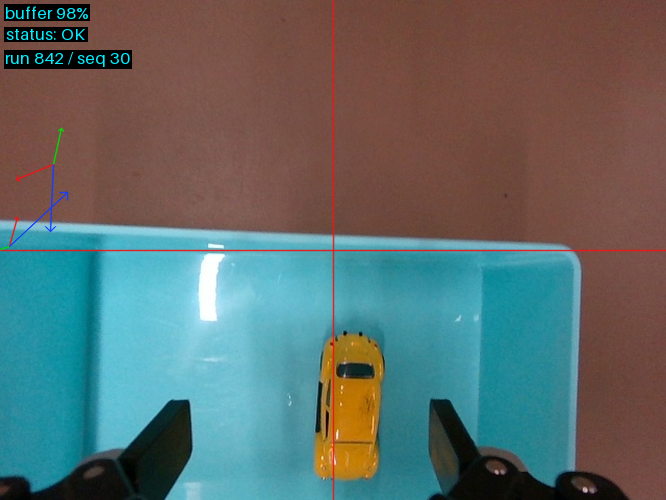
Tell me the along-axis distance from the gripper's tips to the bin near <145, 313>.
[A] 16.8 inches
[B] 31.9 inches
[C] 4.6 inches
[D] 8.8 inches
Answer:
C
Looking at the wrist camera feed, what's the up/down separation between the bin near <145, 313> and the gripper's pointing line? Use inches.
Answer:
up by 0.4 inches
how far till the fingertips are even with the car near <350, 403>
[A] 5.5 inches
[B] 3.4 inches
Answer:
B
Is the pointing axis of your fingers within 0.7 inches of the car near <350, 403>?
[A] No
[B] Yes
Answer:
A
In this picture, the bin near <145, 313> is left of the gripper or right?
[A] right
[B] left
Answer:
B
